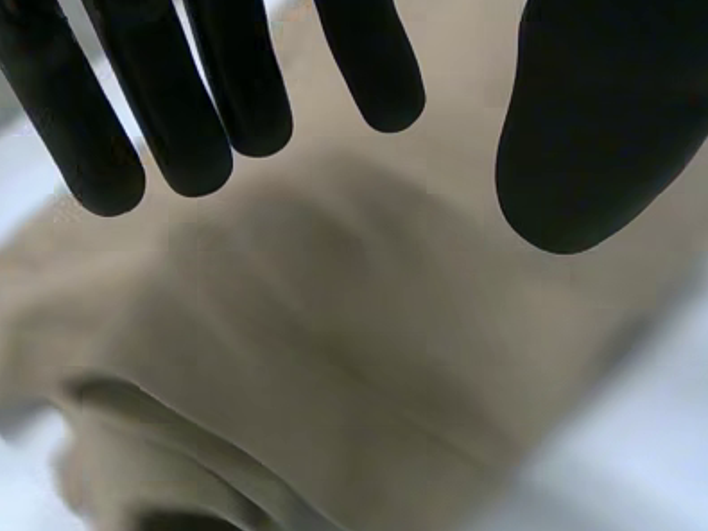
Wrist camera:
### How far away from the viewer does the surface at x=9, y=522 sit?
273 millimetres

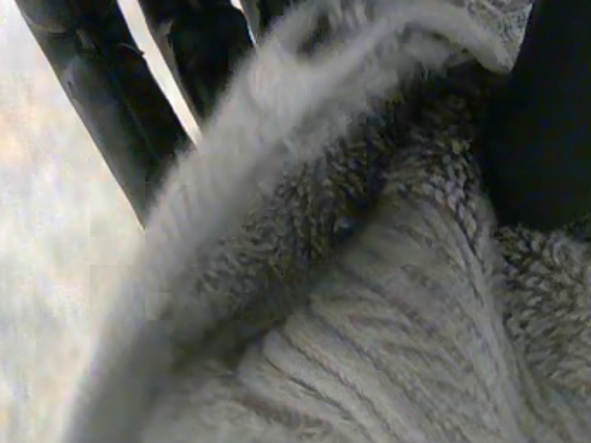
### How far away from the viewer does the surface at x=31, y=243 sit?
506 millimetres

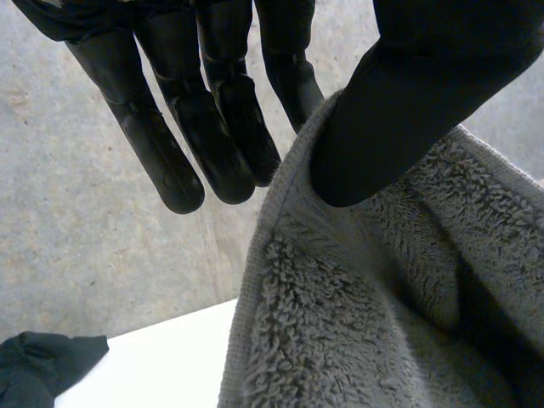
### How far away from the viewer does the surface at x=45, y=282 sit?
530 millimetres

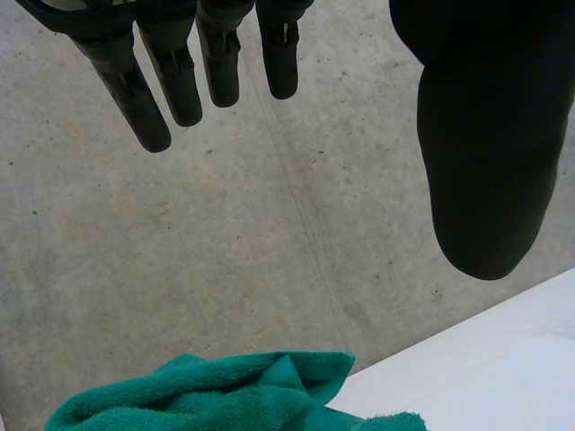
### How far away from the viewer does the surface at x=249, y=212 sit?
666 millimetres

